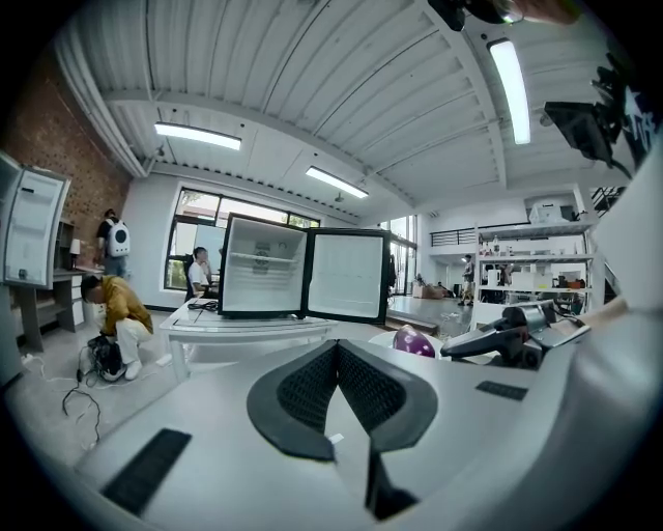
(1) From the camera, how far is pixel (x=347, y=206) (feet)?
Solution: roughly 15.7 feet
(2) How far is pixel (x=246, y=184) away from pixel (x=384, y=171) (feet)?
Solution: roughly 10.8 feet
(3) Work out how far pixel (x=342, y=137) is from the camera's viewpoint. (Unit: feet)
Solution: roughly 6.9 feet
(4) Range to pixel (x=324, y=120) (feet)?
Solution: roughly 5.8 feet
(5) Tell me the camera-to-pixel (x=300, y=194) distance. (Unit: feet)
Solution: roughly 13.8 feet
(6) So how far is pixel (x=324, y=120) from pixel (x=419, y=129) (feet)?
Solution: roughly 4.5 feet
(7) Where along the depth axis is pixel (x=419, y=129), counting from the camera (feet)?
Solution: roughly 5.5 feet
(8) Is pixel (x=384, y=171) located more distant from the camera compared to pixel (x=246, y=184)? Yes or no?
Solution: no
